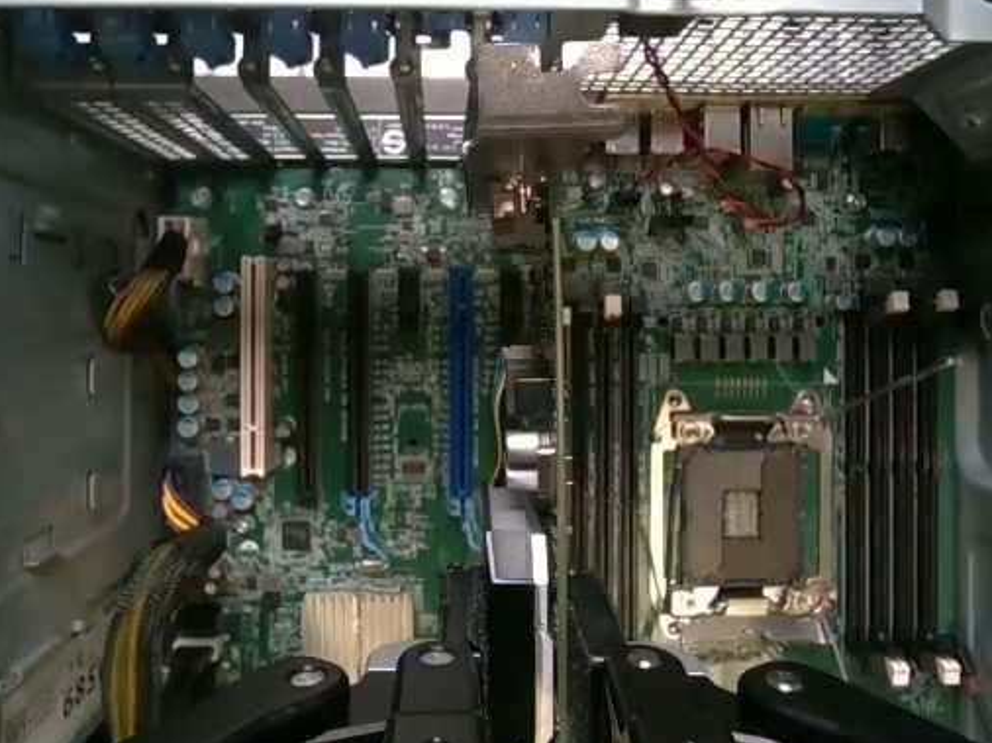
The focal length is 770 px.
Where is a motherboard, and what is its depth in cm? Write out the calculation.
Position in the image: (751, 487)
Opposite edges: (175, 415), (947, 415)
Size in the image = 947 - 175 = 772 px
Physical size: about 32.1 cm
Depth = focal length * physical size / size in the image = 770 * 32.1 / 772 = 32.0 cm
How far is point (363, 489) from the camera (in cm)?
30.3
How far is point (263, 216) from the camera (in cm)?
31.3
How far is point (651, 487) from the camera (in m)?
0.315
